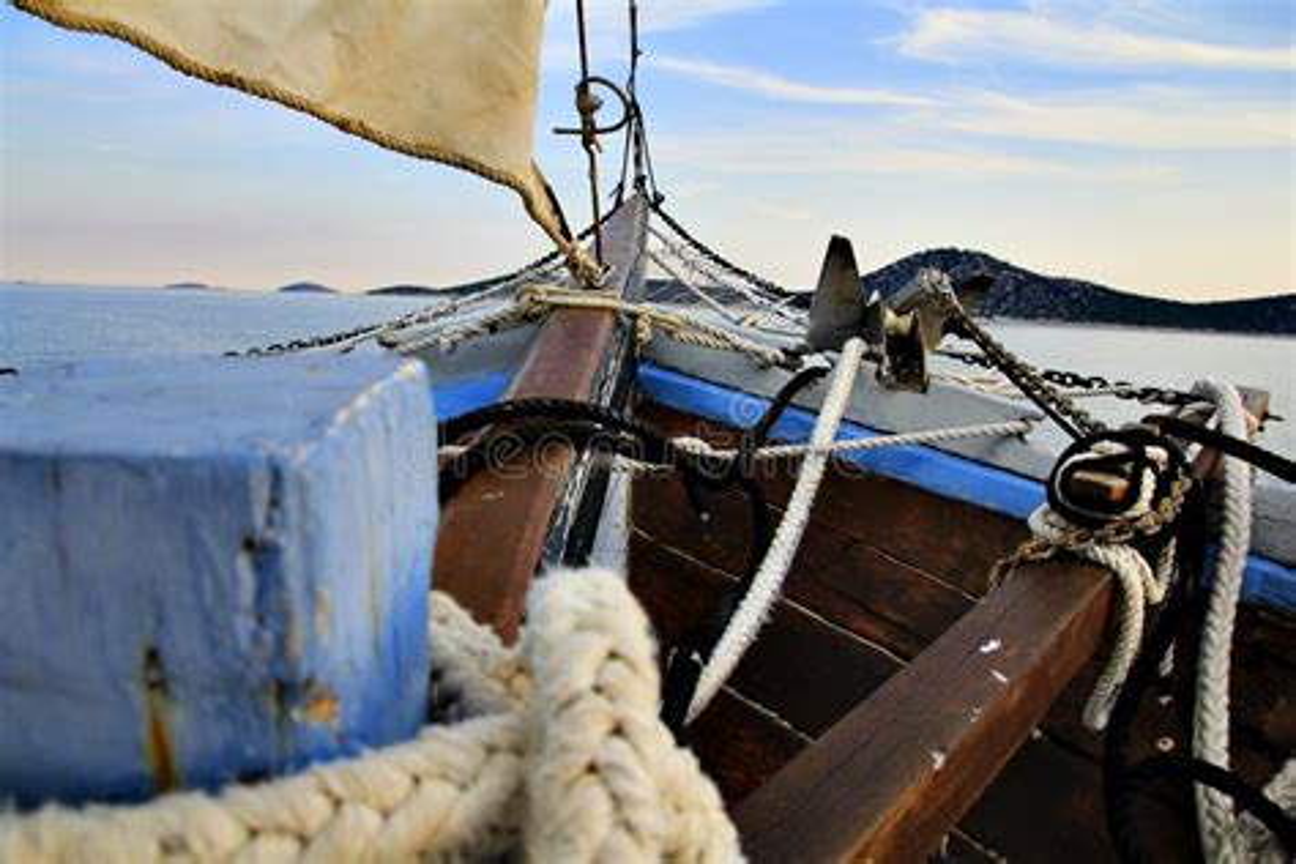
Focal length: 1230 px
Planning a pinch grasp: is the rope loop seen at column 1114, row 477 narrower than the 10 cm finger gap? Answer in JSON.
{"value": false}

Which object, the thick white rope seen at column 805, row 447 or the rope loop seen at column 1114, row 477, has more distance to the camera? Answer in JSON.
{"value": "thick white rope"}

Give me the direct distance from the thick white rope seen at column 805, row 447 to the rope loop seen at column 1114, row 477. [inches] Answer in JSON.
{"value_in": 22.0}

